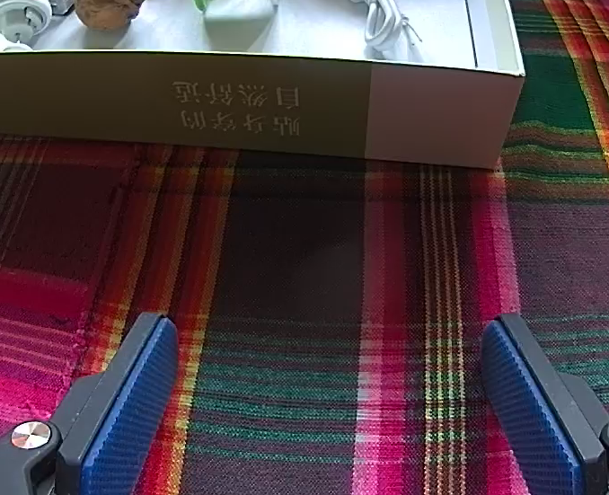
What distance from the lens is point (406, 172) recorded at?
0.150 m

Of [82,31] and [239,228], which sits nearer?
[239,228]

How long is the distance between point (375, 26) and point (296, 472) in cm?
14.5

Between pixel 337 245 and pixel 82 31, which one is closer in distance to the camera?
pixel 337 245

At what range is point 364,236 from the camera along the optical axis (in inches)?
5.56

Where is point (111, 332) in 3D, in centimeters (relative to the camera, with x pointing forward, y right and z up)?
(12.9, -4.7, -2.2)

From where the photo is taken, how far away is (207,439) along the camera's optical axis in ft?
0.378

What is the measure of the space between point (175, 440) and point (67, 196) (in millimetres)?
79

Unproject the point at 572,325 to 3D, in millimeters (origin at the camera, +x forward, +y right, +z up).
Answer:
(125, 66, -21)

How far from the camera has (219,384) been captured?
4.82 inches

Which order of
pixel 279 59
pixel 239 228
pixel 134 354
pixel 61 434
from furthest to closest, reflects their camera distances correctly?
pixel 239 228 → pixel 279 59 → pixel 134 354 → pixel 61 434

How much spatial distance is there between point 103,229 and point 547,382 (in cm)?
11.6

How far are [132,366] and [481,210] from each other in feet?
0.318

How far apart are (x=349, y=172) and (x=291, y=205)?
1.9 centimetres

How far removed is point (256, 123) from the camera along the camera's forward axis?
14.3 centimetres

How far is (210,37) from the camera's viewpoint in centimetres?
18.4

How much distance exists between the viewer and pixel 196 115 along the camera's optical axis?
14.3cm

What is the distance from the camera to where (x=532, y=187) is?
0.146 meters

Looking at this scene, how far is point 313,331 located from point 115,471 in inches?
2.36

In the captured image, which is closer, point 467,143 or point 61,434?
point 61,434

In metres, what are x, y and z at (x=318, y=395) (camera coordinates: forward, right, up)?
(0.120, 0.003, -0.033)

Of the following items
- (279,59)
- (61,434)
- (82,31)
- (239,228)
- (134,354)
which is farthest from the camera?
(82,31)

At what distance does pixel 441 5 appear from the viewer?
189 mm
